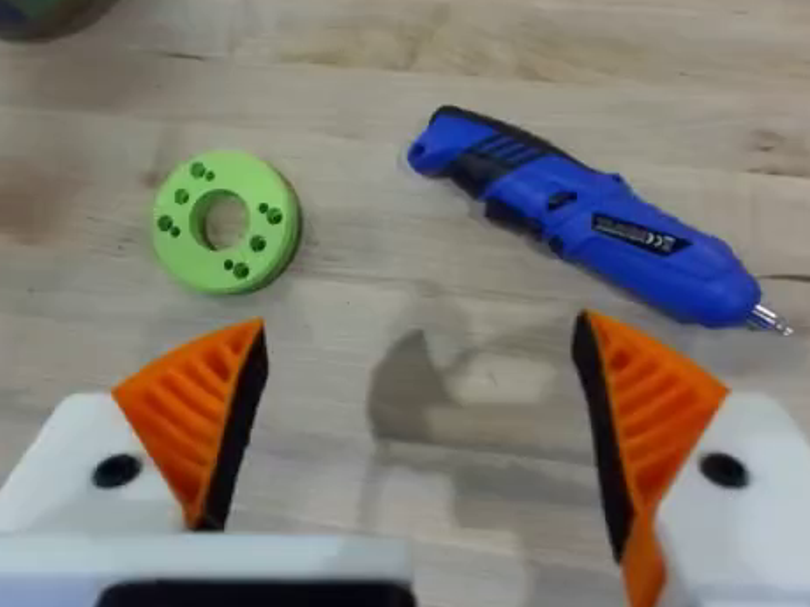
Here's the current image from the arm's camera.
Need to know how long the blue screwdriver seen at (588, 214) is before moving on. Roughly 23.4 cm.
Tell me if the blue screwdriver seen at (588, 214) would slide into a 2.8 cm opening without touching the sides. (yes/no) No.
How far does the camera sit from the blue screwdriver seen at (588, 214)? Roughly 34.2 cm.
